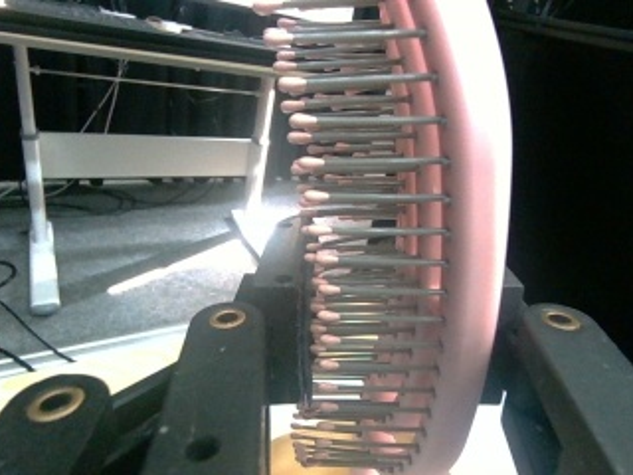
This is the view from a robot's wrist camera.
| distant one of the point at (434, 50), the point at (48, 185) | The point at (48, 185). |
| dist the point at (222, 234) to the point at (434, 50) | 5.8 feet. |
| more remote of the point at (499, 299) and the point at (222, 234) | The point at (222, 234). |
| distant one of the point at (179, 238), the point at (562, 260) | The point at (179, 238). |
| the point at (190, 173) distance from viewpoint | 5.4 feet. |
